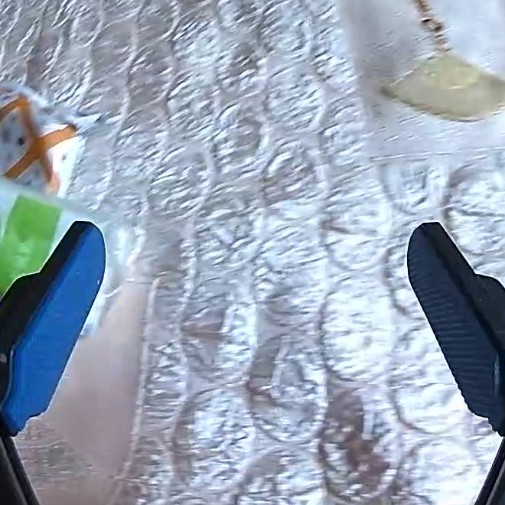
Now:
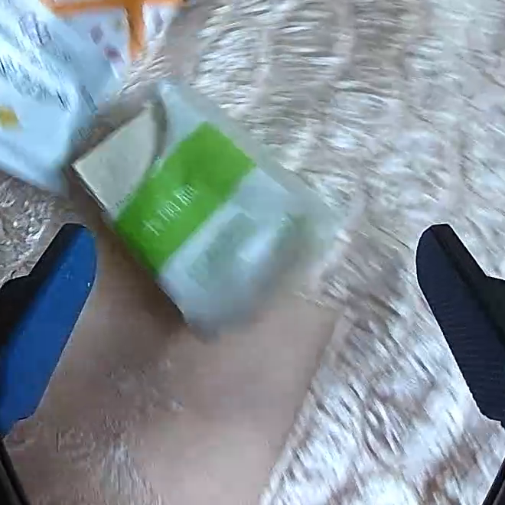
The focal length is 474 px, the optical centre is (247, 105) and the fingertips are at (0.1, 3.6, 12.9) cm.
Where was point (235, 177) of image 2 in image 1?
[52, 223]
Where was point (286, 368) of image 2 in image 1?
[125, 331]
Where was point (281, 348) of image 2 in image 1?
[118, 319]
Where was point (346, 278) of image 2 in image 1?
[148, 259]
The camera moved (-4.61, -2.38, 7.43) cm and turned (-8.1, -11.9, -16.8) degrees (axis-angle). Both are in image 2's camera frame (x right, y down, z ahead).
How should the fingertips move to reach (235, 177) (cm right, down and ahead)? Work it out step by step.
Same point in image 1: (52, 223)
Lens distortion: too large to triangulate
Depth by eye: about 13.6 cm
Right of the camera = (x - centre x) * depth / focal length = (235 - 247) * 13.6 / 474 = -0.3 cm
Down from the camera = (y - centre y) * depth / focal length = (177 - 105) * 13.6 / 474 = 2.1 cm
From the fingertips = (right, down, depth) - fingertips = (-0.3, 2.1, 13.6) - (0.1, 3.6, 12.9) = (-0.4, -1.5, 0.7) cm
Would the fingertips close on that exact spot? maybe
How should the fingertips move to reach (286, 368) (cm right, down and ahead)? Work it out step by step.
Same point in image 1: (125, 331)
Lens distortion: large, but it has little effect on this depth
Without the rotation = (125, 331) rotated by (8.1, 11.9, 16.8) degrees = (183, 220)
Disparity in y = 220 - 368 = -148 px
Pixels from centre = 220 - 105 = 115 px
Depth = (focal length * move down - pixels from centre * move ahead) / disparity = (474 * (-2.38) - 115 * 7.43) / (-148) = (-1128.12 - 854.45) / (-148) = -1982.57 / (-148) = 13.4 cm
Right of the camera: about 1.2 cm
Down from the camera: about 8.4 cm
From the fingertips = (right, down, depth) - fingertips = (1.2, 8.4, 13.4) - (0.1, 3.6, 12.9) = (1.1, 4.8, 0.5) cm
Would the fingertips close on that exact spot? no
